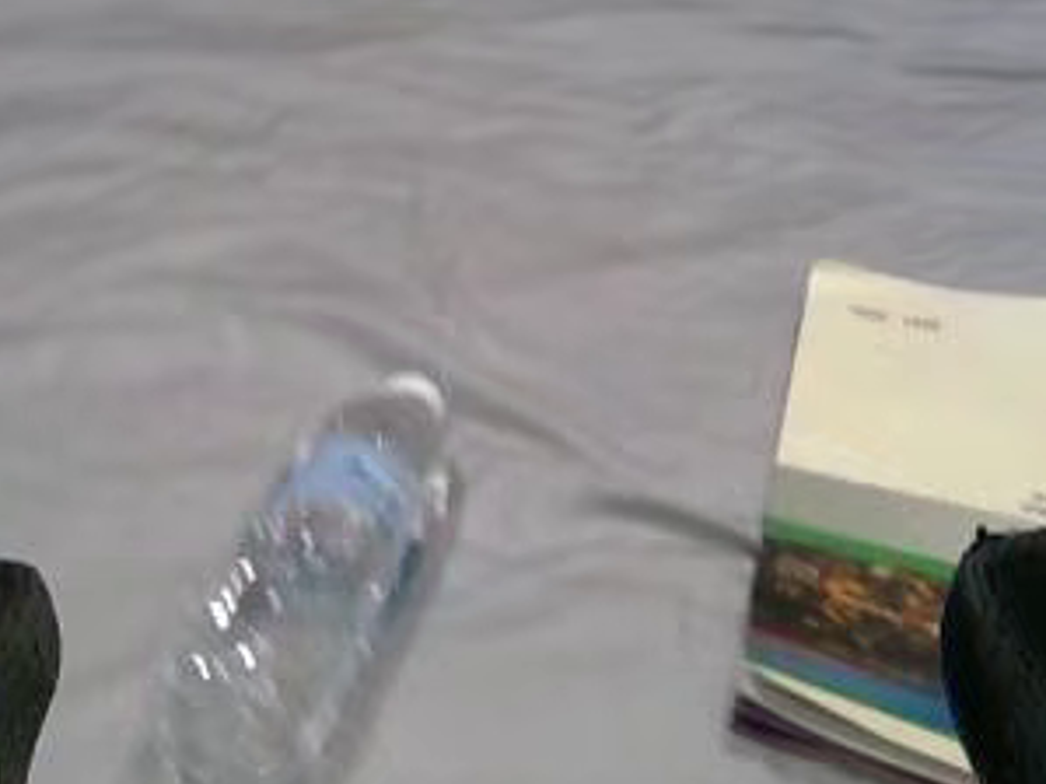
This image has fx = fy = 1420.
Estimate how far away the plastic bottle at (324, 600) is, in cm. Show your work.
Real size ≈ 6.9 cm
Edge pixels: (233, 558), (408, 639)
Size in pixels = √((408 − 233)² + (639 − 558)²) = 193 px
Distance = focal length × real size / size in pixels = 1420 × 6.9 / 193 = 50.8 cm
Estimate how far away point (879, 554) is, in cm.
51.4
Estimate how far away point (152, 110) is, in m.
0.880
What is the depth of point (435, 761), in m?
0.451
